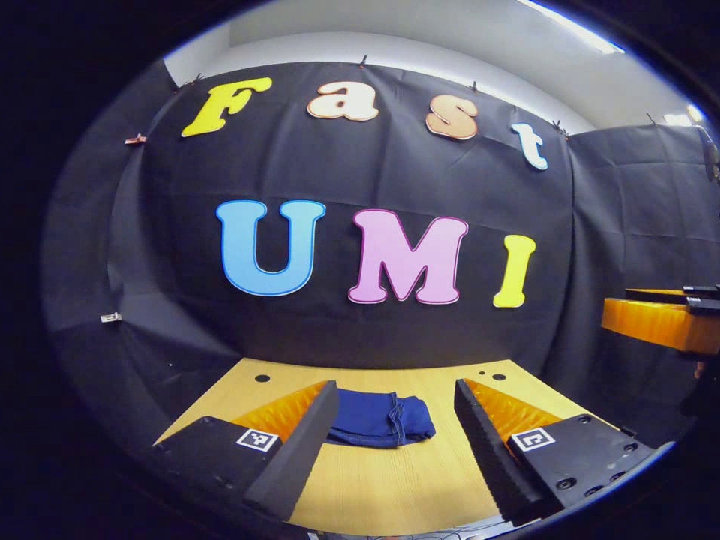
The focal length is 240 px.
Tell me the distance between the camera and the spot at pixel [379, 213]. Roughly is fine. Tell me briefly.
Maybe 577 mm.

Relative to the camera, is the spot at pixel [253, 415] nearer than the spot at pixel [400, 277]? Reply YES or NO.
YES

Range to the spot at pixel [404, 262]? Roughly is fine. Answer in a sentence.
Its depth is about 605 mm.

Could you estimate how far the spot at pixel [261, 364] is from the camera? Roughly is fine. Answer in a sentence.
It's 736 mm away.

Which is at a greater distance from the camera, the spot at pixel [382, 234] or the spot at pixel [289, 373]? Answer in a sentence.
That's the spot at pixel [289, 373].

